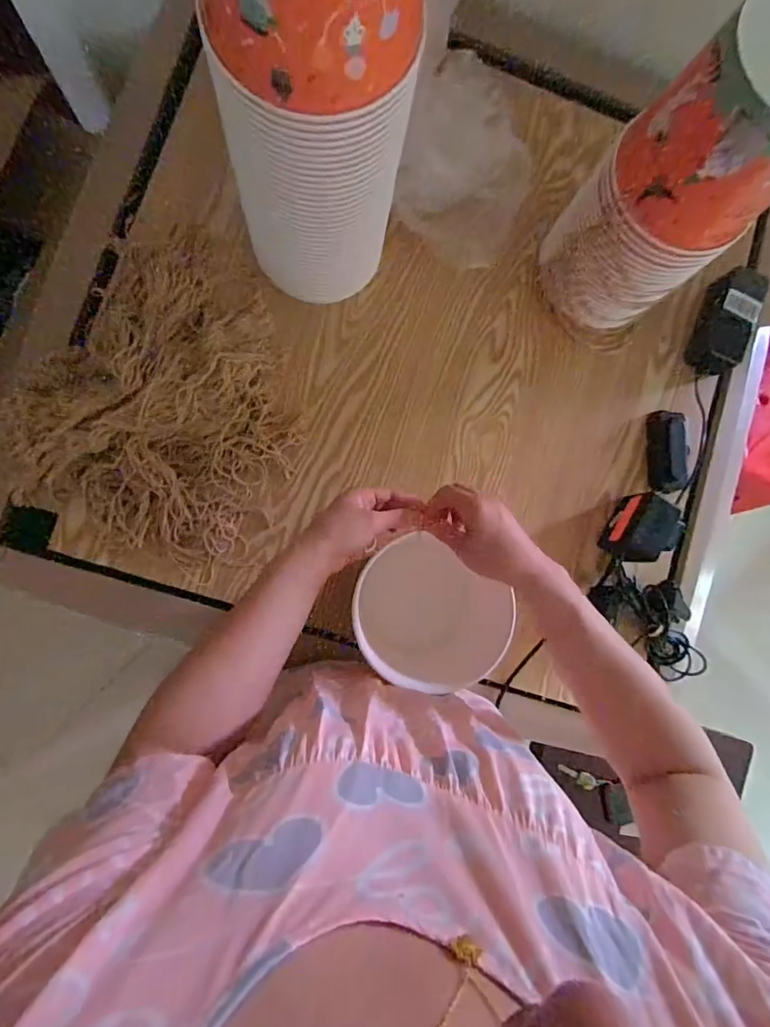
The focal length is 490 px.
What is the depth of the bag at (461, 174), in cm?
62.2
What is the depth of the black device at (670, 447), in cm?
66.0
